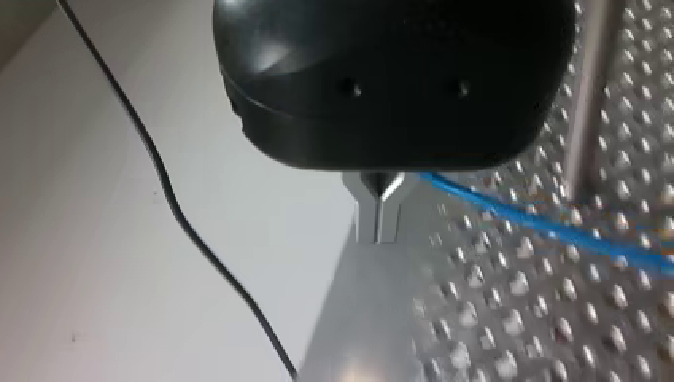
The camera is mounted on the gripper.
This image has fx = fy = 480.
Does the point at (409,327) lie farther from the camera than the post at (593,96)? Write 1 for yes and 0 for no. 1
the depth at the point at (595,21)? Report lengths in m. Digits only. 0.168
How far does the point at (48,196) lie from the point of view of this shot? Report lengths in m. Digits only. 1.494
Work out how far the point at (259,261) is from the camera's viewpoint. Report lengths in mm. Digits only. 1150
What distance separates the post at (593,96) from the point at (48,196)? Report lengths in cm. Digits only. 164.4
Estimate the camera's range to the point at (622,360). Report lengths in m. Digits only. 0.198
